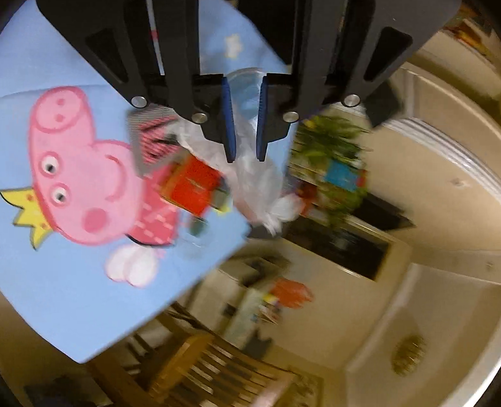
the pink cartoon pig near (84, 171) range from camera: 0.12 m
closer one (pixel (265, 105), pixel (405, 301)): pixel (265, 105)
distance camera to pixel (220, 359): 0.80 m
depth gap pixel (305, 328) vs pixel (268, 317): 1.27 m
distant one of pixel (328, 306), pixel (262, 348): pixel (328, 306)
